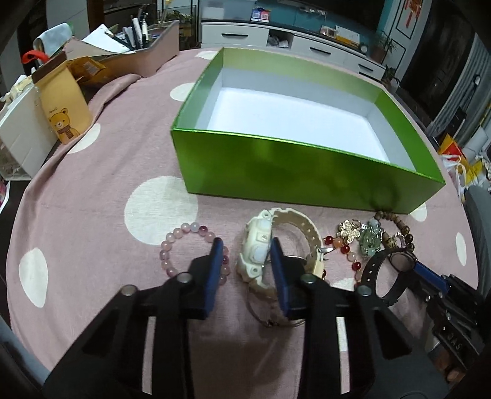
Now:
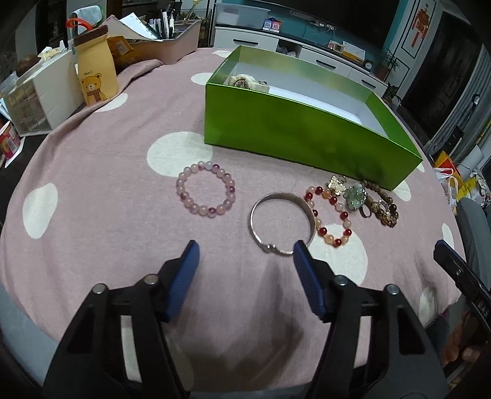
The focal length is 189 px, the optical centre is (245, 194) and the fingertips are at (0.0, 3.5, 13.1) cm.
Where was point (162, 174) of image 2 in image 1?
[143, 242]
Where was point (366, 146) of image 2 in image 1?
[384, 176]
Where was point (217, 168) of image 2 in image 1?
[204, 231]
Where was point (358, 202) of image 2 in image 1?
[373, 250]
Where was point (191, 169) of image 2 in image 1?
[174, 235]
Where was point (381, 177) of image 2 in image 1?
[398, 199]
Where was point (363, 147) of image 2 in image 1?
[381, 177]
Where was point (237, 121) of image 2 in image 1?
[222, 170]
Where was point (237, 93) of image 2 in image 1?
[213, 138]
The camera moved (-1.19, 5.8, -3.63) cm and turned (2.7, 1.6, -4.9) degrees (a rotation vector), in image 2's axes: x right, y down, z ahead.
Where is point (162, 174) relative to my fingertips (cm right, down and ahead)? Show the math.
Match in image 1: (143, 242)
Lens distortion: too large to triangulate
Estimated depth: about 17.0 cm
Right of the camera: about -8.1 cm
Down from the camera: about -2.0 cm
Offset = (right, down, depth) - fingertips = (-8.1, -2.0, 17.0) - (0.0, 3.5, 13.1) = (-8.1, -5.5, 3.9) cm
Between the fingers? no
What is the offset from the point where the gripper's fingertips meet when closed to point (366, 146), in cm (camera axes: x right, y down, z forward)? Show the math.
Match in image 1: (384, 176)
Lens distortion: too large to triangulate
Estimated depth: about 16.9 cm
Right of the camera: about 13.1 cm
Down from the camera: about -5.2 cm
Offset = (right, down, depth) - fingertips = (13.1, -5.2, 16.9) - (0.0, 3.5, 13.1) = (13.1, -8.7, 3.8) cm
Between the fingers? no
